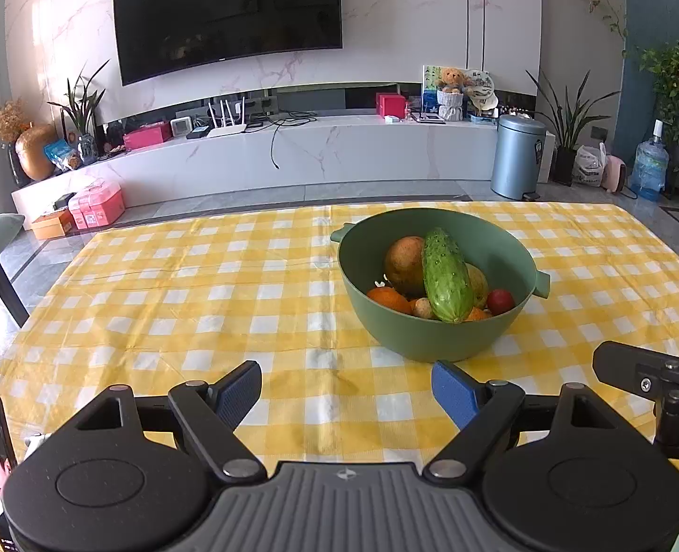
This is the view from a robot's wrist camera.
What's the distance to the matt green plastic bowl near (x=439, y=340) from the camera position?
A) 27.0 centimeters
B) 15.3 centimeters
A
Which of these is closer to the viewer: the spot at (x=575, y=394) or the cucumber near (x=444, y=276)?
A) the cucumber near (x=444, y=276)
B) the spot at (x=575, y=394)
B
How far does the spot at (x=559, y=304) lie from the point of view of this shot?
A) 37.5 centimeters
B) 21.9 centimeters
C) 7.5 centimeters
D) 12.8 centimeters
A
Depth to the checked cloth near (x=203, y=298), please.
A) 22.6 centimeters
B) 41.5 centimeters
B
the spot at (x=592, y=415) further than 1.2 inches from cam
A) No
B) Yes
B
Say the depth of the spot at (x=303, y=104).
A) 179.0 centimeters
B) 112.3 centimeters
A
